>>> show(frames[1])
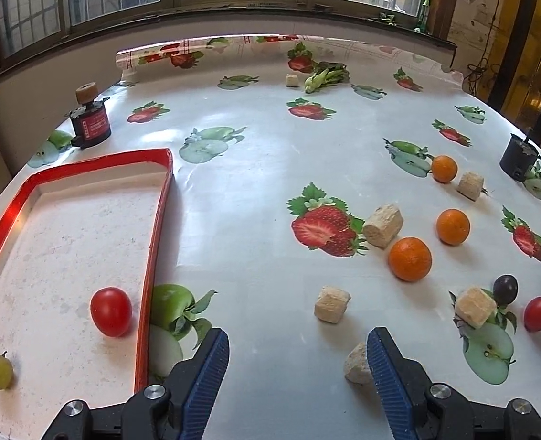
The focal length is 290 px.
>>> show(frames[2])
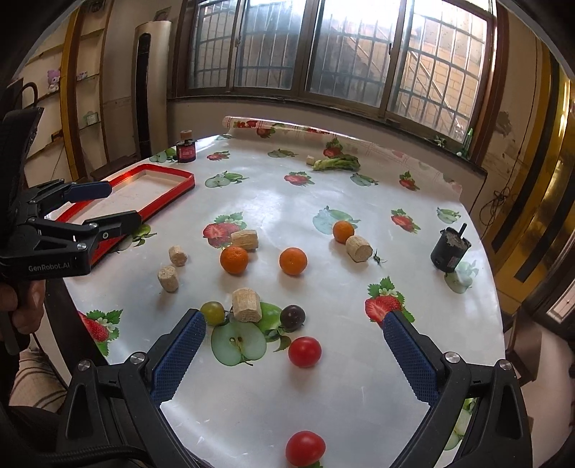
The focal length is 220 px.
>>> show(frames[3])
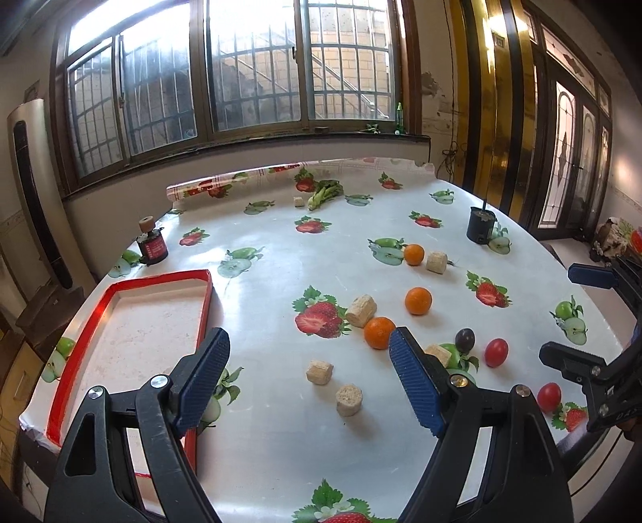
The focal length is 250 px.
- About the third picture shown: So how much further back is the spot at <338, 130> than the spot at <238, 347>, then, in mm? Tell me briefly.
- About 1087 millimeters further away.
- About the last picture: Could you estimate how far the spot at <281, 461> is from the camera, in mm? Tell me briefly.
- Approximately 163 millimeters.
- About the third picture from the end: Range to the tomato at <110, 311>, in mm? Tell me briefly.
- Depth: 168 millimeters.
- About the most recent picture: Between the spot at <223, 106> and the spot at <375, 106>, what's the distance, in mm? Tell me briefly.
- Estimated: 1017 millimeters.
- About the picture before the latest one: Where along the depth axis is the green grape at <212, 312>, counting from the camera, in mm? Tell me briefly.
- It's about 212 millimeters away.
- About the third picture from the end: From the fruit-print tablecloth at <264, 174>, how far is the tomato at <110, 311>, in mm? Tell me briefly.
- Just about 209 millimeters.
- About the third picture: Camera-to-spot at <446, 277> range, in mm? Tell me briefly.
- 352 millimeters or so.
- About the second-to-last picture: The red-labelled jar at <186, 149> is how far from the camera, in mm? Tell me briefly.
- About 526 millimeters from the camera.
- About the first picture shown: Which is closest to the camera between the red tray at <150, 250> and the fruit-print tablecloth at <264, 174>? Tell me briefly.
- It's the red tray.
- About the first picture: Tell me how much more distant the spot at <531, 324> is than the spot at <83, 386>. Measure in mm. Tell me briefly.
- Approximately 25 millimeters.
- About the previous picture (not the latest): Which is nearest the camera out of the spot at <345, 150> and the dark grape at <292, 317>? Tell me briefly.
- Closer: the dark grape at <292, 317>
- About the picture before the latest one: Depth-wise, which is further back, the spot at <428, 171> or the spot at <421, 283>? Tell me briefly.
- It would be the spot at <428, 171>.
